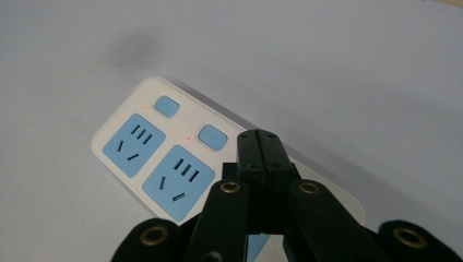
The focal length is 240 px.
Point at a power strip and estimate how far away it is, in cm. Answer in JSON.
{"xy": [164, 140], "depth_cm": 15.0}
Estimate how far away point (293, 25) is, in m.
0.199
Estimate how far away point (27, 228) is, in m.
0.179
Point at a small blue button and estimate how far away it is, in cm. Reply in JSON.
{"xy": [166, 106], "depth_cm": 16.0}
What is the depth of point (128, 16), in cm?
24.9
